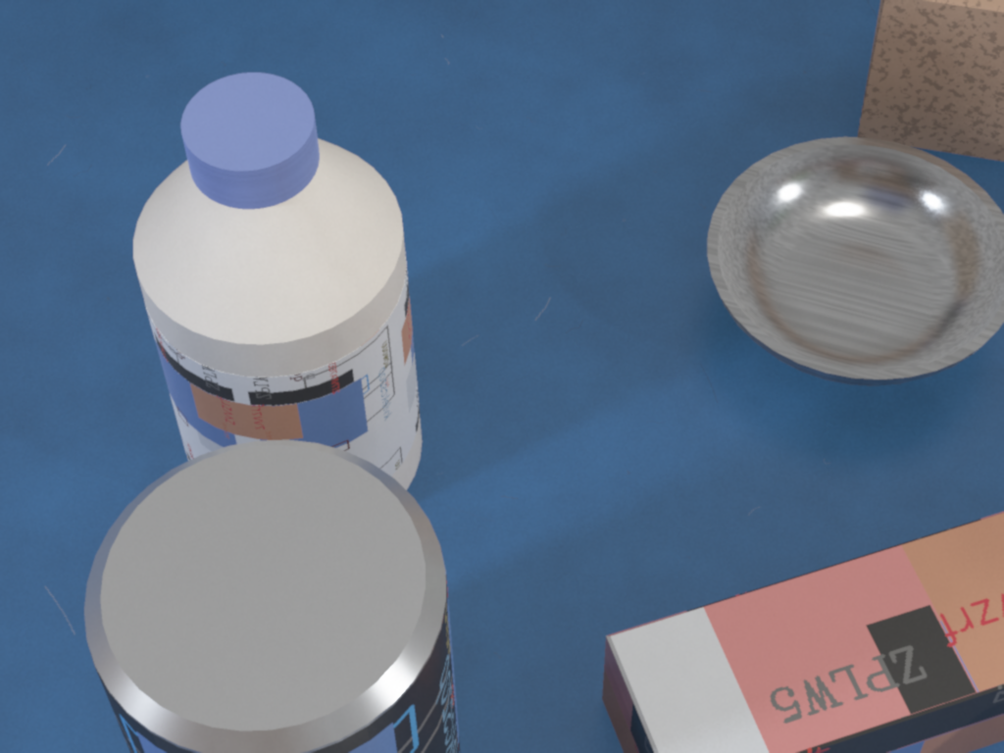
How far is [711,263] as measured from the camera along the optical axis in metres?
0.548

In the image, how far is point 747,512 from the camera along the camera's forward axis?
52.6 centimetres

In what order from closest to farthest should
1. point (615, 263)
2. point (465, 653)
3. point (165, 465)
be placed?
point (465, 653)
point (165, 465)
point (615, 263)

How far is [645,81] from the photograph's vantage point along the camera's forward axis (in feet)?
2.033

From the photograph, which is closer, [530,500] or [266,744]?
[266,744]

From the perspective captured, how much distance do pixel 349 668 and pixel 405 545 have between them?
1.16 inches

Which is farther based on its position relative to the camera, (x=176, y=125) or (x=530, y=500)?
(x=176, y=125)

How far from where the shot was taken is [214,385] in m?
0.465

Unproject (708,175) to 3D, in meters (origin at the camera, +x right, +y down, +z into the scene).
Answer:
(0.064, -0.062, 0.596)

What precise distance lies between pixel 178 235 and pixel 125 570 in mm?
91

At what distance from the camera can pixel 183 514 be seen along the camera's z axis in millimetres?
400

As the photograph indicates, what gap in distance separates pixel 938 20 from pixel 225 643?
0.971ft

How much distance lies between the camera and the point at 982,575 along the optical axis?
472 mm

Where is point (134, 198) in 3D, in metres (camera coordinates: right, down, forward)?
(-0.113, -0.055, 0.594)

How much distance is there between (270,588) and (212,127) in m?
0.109

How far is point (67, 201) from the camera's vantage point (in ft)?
1.949

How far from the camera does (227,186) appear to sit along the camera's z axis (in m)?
0.429
